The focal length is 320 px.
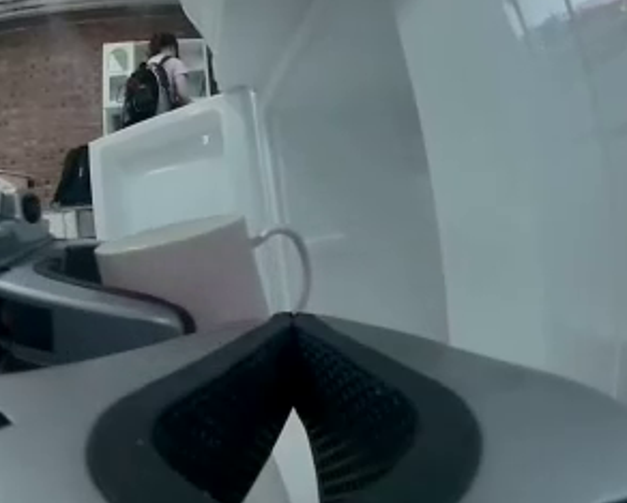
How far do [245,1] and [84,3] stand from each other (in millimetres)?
3917

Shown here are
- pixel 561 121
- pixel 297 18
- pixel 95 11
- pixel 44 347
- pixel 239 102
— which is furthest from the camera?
pixel 95 11

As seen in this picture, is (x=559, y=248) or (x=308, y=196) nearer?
(x=559, y=248)

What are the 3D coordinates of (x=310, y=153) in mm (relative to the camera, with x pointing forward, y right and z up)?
(303, -3, 94)

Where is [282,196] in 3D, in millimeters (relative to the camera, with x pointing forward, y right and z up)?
(311, -30, 52)

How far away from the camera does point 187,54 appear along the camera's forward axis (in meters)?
2.642

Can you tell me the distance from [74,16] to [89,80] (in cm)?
82.3

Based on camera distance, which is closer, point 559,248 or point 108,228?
point 559,248

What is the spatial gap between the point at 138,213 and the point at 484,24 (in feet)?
1.634

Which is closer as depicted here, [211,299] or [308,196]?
[211,299]

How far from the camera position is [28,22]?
2159 millimetres

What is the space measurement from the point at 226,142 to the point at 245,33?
0.449 feet

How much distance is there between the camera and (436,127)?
0.316ft

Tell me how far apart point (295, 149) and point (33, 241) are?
230 mm

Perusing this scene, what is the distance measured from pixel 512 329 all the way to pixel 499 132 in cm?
6.1

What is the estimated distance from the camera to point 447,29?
0.078 meters

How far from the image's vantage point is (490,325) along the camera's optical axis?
10.3cm

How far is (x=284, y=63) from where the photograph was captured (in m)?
0.234

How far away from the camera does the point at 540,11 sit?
5.7 cm

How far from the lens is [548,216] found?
0.252 ft

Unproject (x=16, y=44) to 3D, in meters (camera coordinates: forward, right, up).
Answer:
(2.164, -3.181, 1.974)

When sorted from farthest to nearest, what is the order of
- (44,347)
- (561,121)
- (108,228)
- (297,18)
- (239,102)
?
(108,228) → (239,102) → (297,18) → (44,347) → (561,121)

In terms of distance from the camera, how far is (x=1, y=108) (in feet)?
7.417
